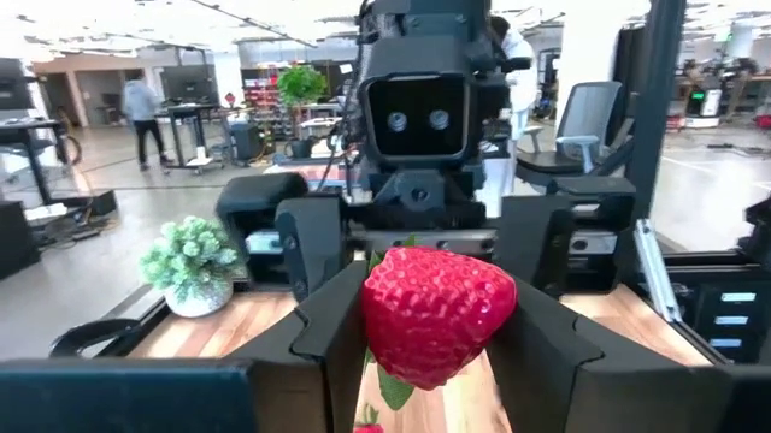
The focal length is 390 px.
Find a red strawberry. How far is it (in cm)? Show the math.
Pixel: (437, 295)
Edges: (382, 367), (468, 257)
Size in pixels = √((468 − 382)² + (367 − 257)²) = 140 px
Real size ≈ 3.2 cm
Depth = focal length × real size / size in pixels = 390 × 3.2 / 140 = 8.9 cm
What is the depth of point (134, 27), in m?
4.755
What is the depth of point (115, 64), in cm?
497.1
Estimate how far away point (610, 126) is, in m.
2.246
